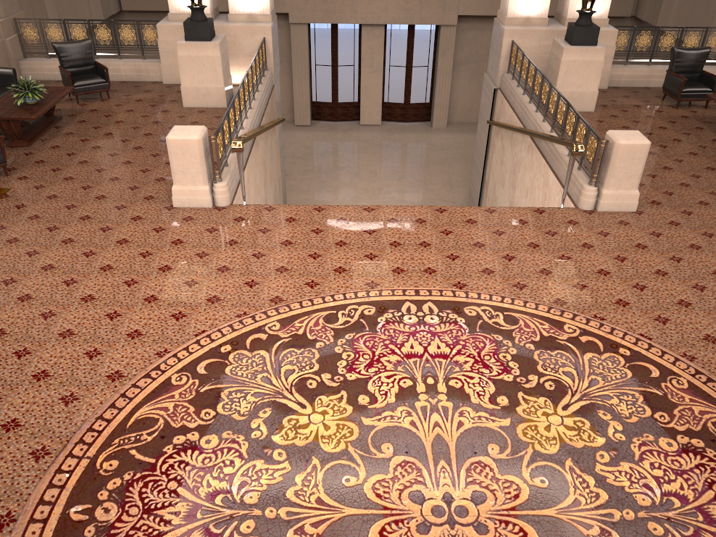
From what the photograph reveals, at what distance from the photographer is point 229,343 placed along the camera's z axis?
5.23 metres

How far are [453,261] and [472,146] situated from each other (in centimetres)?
1207

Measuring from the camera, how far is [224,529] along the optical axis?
3657 millimetres

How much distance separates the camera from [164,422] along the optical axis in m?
4.42

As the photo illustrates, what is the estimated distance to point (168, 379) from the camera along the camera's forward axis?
483 centimetres

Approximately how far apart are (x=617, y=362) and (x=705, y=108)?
25.1ft

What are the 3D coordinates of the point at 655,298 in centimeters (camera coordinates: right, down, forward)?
(274, 28, 589)

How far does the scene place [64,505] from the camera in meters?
3.79

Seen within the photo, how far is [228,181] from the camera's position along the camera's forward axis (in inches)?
295

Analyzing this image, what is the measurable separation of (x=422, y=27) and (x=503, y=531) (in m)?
16.6

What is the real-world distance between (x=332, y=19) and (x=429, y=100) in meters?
3.60

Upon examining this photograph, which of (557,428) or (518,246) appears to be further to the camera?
(518,246)

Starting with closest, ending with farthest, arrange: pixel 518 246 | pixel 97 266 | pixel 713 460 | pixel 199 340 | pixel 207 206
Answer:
pixel 713 460 → pixel 199 340 → pixel 97 266 → pixel 518 246 → pixel 207 206

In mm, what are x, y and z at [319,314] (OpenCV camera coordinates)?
(-342, 403, 5616)

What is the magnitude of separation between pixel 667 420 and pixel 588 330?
1135 millimetres

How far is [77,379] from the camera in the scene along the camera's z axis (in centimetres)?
480

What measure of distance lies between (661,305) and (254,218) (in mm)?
4244

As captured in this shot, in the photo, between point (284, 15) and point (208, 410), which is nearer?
point (208, 410)

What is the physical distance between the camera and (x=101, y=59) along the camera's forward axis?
1188 centimetres

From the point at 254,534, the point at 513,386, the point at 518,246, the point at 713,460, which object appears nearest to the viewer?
the point at 254,534

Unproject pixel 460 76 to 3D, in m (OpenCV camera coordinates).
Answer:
(2.93, -5.45, 18.97)

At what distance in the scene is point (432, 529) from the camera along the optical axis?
3.68 meters
